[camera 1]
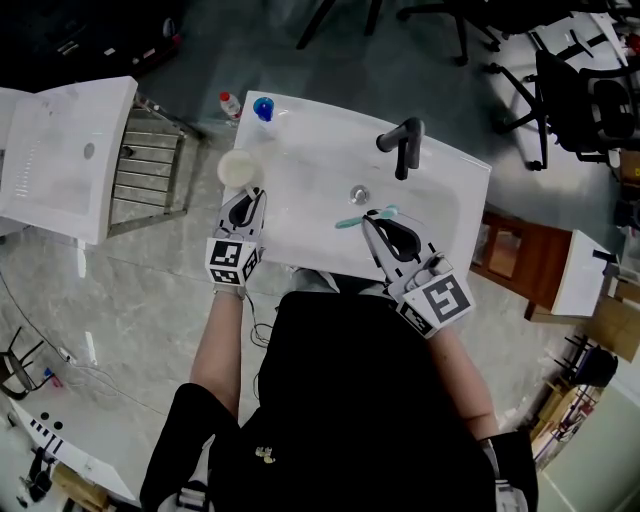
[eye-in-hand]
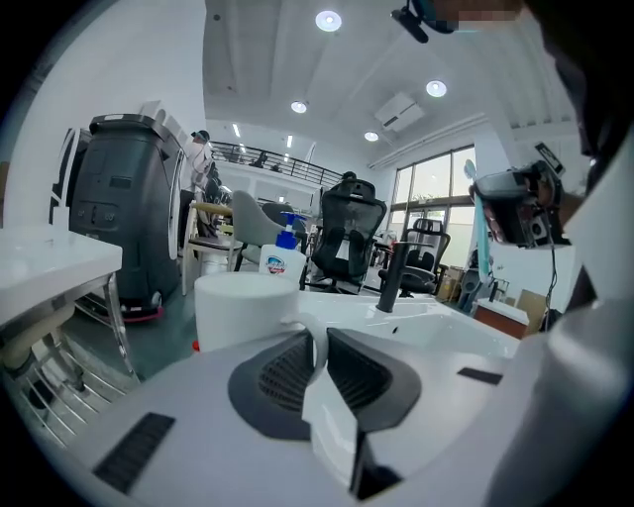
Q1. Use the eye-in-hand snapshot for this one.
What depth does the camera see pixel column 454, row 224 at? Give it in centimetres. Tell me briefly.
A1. The depth at pixel column 454, row 224 is 323 cm.

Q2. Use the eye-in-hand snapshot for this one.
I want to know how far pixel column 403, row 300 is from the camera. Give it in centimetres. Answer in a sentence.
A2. Seen from the camera, pixel column 403, row 300 lies at a depth of 45 cm.

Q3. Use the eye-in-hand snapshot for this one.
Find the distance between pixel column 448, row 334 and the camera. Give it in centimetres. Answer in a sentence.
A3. Pixel column 448, row 334 lies at roughly 35 cm from the camera.

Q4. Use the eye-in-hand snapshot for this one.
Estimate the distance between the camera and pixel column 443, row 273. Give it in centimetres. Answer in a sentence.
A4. Pixel column 443, row 273 lies at roughly 108 cm from the camera.

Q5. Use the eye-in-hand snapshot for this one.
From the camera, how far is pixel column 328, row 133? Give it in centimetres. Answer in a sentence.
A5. Pixel column 328, row 133 appears at a camera distance of 495 cm.

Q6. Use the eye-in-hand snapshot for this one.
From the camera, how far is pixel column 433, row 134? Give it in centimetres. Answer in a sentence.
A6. As far as I can tell, pixel column 433, row 134 is 310 cm from the camera.

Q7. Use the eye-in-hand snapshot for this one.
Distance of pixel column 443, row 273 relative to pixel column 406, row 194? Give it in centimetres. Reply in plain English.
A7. Straight-line distance, pixel column 406, row 194 to pixel column 443, row 273: 498 cm.

